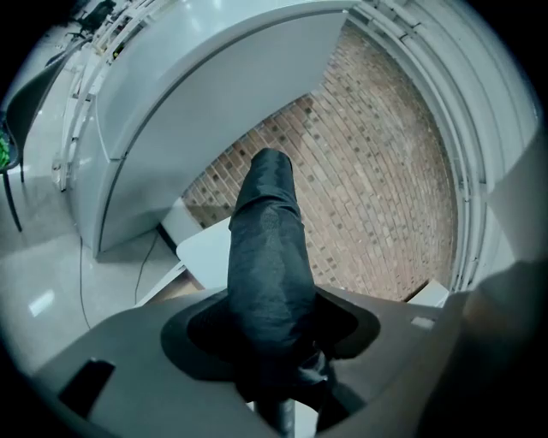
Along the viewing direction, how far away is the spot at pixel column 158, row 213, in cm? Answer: 71.1 centimetres.
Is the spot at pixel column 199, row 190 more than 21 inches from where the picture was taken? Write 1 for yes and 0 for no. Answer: 1
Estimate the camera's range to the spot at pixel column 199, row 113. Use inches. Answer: 12.3 inches.
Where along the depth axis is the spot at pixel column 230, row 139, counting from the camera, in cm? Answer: 60.0 centimetres.
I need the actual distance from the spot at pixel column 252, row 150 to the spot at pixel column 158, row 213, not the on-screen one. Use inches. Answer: 29.4 inches.
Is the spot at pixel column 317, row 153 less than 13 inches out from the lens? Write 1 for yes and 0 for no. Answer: 0
